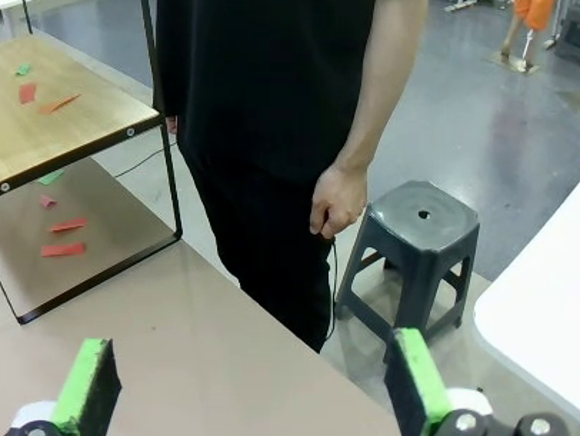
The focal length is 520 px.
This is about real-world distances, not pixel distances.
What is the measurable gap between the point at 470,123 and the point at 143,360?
2.36 meters

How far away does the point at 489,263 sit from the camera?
5.648 feet

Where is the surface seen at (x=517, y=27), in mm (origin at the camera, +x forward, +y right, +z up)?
(3104, 1580, 1249)

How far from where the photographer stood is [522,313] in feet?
1.64

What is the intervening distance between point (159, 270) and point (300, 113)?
244 mm

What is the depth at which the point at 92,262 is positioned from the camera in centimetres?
54.7

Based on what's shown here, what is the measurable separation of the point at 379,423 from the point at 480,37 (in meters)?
3.69

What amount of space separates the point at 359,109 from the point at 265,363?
0.30m

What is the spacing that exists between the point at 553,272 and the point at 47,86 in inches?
24.55

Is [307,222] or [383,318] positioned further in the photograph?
[383,318]

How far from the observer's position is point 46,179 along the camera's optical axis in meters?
0.67

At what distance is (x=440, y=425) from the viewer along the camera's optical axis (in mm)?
102

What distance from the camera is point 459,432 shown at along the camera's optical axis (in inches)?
3.74

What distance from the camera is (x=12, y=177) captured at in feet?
1.30

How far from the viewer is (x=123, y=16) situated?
385.7 cm

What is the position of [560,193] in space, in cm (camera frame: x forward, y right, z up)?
(204.0, 118.8, 9.0)

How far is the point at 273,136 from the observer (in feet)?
2.05

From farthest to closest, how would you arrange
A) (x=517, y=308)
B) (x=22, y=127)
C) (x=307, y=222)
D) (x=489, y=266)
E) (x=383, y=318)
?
(x=489, y=266) → (x=383, y=318) → (x=307, y=222) → (x=517, y=308) → (x=22, y=127)

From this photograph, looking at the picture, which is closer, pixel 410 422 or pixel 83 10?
pixel 410 422

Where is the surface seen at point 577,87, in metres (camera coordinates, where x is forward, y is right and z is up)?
(2.888, 1.876, 0.794)

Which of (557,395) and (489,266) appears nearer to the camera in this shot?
(557,395)

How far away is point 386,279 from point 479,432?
154.7cm

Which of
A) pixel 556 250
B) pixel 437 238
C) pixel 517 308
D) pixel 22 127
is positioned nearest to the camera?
pixel 22 127
